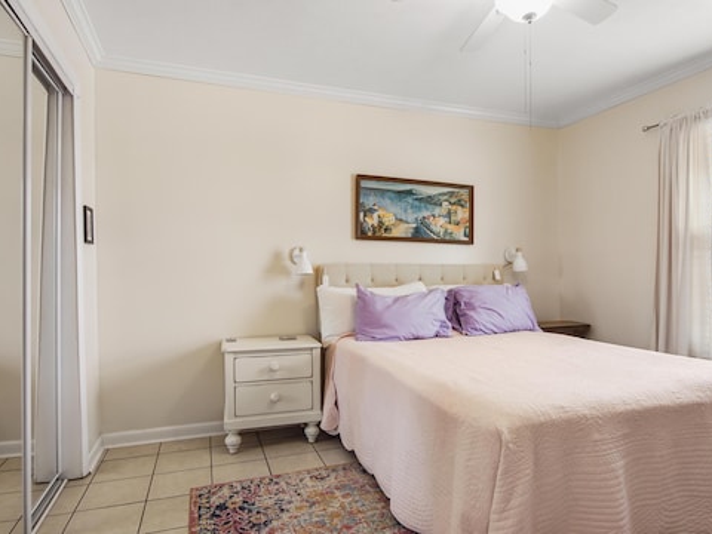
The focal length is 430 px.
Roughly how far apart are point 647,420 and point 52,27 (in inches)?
119

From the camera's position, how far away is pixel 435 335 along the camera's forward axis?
2.86 metres

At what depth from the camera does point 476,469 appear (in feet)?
4.38

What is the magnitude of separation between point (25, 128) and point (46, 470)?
162cm

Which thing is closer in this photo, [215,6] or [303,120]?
[215,6]

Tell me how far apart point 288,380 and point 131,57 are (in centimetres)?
234

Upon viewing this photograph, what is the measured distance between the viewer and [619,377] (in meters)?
1.74

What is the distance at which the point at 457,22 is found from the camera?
239cm

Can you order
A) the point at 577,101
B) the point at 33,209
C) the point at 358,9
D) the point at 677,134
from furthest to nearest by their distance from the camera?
1. the point at 577,101
2. the point at 677,134
3. the point at 358,9
4. the point at 33,209

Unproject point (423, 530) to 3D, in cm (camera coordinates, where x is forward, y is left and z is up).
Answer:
(161, -26, -99)

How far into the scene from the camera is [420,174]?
3.58 metres

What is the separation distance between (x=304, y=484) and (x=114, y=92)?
2.71 m

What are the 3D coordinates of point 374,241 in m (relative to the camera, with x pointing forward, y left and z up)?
(3.44, -0.15, 0.21)

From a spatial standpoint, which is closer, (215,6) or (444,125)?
(215,6)

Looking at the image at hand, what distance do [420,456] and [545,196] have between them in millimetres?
3143

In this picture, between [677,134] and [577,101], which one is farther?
[577,101]

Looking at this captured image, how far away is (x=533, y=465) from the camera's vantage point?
51.2 inches

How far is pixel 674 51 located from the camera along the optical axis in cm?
264

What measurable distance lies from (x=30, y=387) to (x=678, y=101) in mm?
4118

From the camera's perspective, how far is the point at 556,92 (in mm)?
3347

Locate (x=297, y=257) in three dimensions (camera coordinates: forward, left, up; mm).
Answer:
(3122, 418, 69)

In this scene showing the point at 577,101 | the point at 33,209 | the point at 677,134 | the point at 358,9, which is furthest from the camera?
the point at 577,101

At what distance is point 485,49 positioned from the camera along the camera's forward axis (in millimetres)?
2698
